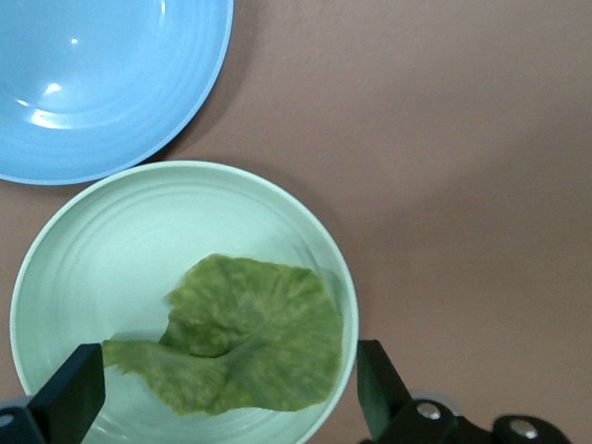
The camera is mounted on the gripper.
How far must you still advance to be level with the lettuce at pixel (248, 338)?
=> About 9.7cm.
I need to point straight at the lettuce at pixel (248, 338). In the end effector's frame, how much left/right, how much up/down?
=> It's 0.4cm to the right and 4.3cm down in the gripper's frame.
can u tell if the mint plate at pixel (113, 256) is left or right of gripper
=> I'm going with left.
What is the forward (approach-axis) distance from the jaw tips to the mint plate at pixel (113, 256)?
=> 9.9cm or so.
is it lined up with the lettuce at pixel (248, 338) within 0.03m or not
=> No.
